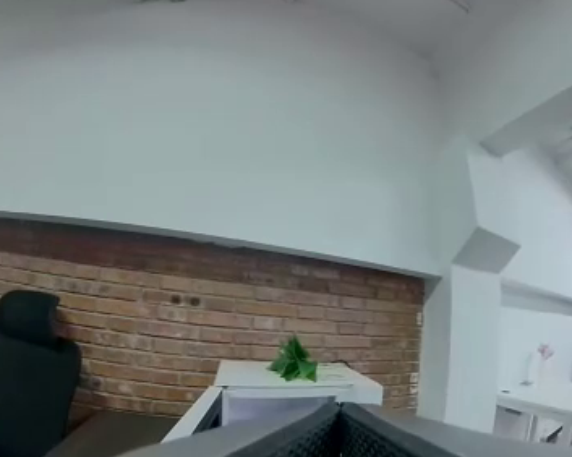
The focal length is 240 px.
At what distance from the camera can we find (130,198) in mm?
826

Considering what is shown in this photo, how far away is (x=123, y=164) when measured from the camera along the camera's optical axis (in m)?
0.863

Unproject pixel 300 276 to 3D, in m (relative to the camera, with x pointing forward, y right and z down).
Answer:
(0.987, 0.057, 0.193)

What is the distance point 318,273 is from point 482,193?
857 mm

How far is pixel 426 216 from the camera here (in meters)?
1.079

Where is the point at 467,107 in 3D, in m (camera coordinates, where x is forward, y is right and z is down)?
(1.202, 1.029, -0.793)

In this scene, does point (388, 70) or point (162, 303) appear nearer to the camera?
point (162, 303)

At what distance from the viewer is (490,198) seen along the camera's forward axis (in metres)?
0.937

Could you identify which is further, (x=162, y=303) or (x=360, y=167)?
(x=360, y=167)

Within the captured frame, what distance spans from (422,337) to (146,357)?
1.214 m

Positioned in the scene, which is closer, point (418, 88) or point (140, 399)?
point (140, 399)

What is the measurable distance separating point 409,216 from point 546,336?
6.345 ft

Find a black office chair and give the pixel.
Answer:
(26, 378)

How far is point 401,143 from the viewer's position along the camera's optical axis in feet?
3.920

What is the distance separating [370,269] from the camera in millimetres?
1065

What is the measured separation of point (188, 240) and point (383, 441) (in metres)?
0.977

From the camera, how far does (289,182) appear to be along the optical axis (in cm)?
96.7

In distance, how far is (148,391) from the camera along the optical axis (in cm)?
72.8
